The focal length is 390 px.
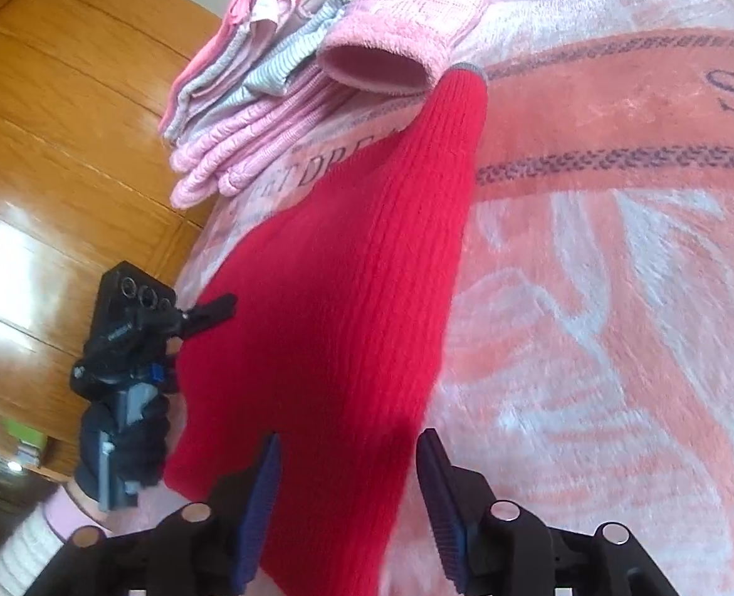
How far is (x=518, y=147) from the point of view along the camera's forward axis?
0.184 m

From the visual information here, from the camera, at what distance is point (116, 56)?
135.2 cm

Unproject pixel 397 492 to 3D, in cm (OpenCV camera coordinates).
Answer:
(1.2, 7.1, 12.8)

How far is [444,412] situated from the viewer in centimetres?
14.2

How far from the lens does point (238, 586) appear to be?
5.7 centimetres

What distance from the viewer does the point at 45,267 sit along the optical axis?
1.211 m

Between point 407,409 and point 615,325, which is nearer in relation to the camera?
point 615,325

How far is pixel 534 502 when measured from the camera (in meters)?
0.101

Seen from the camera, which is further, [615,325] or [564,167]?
[564,167]

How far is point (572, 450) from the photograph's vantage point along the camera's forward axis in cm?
10.1

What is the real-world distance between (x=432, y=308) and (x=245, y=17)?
45.4 cm

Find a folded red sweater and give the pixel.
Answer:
(365, 314)

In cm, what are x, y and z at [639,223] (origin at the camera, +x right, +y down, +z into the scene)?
(10.4, -3.1, 11.8)

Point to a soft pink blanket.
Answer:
[629, 302]

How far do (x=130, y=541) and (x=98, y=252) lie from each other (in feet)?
5.723

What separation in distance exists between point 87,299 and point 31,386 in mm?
481

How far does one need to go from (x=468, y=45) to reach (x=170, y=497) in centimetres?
49.9

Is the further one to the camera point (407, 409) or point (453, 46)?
point (453, 46)

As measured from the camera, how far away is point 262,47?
0.398 meters
